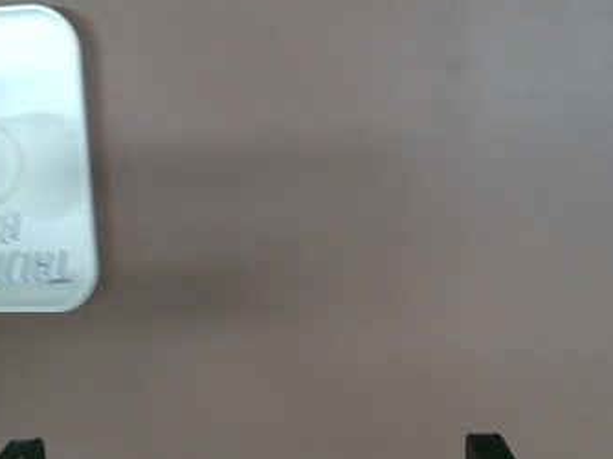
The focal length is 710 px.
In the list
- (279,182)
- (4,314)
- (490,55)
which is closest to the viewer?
(490,55)

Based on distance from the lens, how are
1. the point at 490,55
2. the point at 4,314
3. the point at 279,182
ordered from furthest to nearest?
the point at 4,314 → the point at 279,182 → the point at 490,55

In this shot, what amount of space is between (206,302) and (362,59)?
0.204m

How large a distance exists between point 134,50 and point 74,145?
0.268 feet

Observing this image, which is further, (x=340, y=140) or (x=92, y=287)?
(x=92, y=287)

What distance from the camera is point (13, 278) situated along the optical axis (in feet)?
1.739

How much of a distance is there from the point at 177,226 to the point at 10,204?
0.128 m

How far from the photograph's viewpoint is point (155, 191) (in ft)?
1.664

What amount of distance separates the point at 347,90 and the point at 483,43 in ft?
0.309

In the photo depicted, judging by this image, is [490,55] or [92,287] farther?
[92,287]

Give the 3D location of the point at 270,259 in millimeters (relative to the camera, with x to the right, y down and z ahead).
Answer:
(-25, 21, 504)

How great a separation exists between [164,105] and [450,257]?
0.738 feet

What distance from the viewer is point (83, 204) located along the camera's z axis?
513 millimetres

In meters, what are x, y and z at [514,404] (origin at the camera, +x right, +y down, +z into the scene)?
(0.144, 0.121, 0.499)

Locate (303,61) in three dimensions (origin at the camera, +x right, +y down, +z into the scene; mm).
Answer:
(-2, -114, 477)

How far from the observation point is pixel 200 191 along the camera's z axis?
50.3 cm

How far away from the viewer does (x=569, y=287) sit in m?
0.480

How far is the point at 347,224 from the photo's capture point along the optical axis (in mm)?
493

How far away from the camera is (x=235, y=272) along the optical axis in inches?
20.05

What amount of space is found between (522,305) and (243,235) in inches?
7.79

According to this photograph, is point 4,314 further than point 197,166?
Yes

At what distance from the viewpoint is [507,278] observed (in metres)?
0.484

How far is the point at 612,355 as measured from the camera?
1.588 feet
